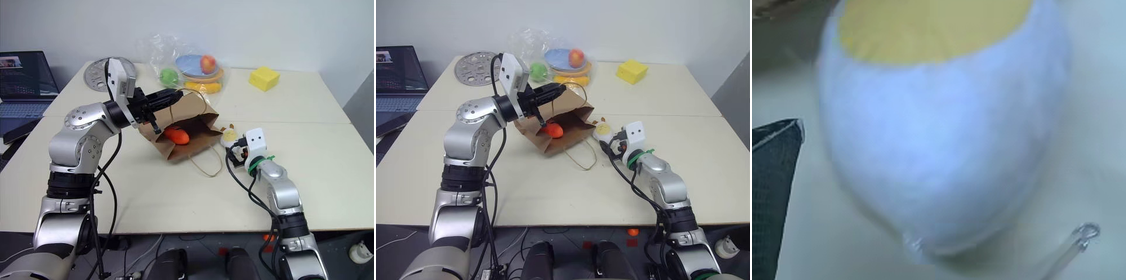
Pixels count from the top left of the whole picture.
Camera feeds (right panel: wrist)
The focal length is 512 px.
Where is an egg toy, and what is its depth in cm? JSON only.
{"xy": [943, 86], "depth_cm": 11.3}
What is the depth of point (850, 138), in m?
0.122
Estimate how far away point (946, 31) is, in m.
0.121
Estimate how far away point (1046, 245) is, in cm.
13.3
